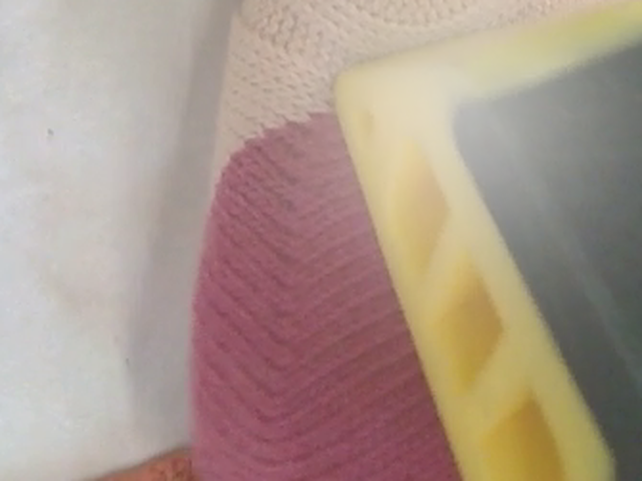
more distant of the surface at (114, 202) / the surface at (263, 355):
The surface at (114, 202).
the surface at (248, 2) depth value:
90 millimetres.
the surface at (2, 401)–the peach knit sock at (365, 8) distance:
67 millimetres.
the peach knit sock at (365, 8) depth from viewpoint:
78 millimetres.
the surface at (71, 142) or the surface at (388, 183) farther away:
The surface at (71, 142).
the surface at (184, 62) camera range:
103 millimetres.
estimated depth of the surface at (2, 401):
102 millimetres.
